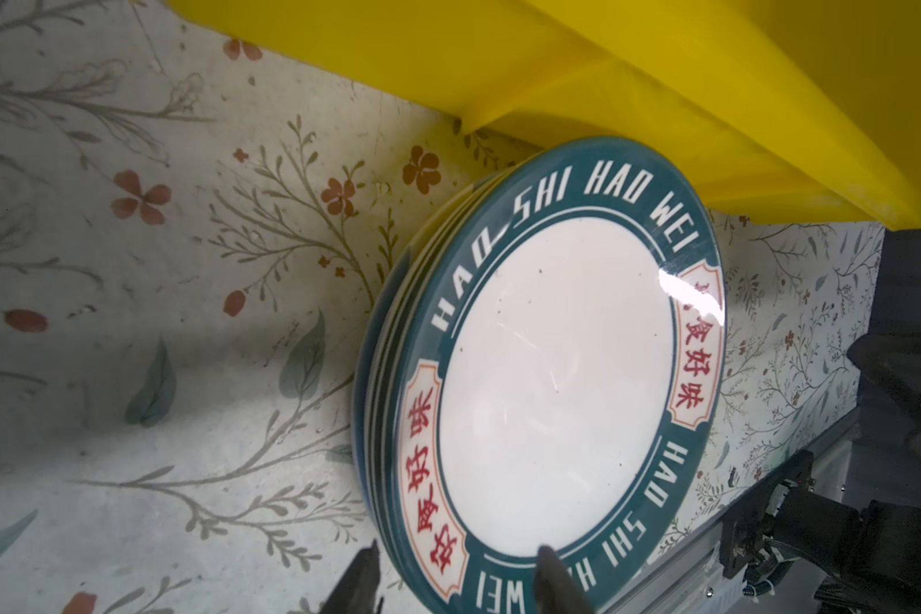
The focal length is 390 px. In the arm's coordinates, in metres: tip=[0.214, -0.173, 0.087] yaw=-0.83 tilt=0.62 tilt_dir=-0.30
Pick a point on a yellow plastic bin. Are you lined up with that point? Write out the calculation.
Yellow plastic bin: at (801, 102)
Where the gripper would land, going straight down: (394, 507)
Offset right in the picture ≈ 0.097 m
Offset up in the picture ≈ 0.109 m
Picture right, in the arm's axes = (cos(yaw), sin(yaw)) = (cos(-0.83), sin(-0.83)) = (0.675, -0.738)
Picture up, in the arm's axes = (-sin(yaw), cos(yaw)) = (0.738, 0.675)
Move = offset right * picture right + offset up * picture up = 0.097 * (0.675, -0.738) + 0.109 * (0.738, 0.675) = (0.146, 0.002) m
Goal = tip + move = (0.214, -0.173) + (0.146, 0.002) = (0.360, -0.171) m
Length of the move = sqrt(0.146^2 + 0.002^2) = 0.146 m
Lined up (within 0.02 m)? 0.146 >= 0.02, so no
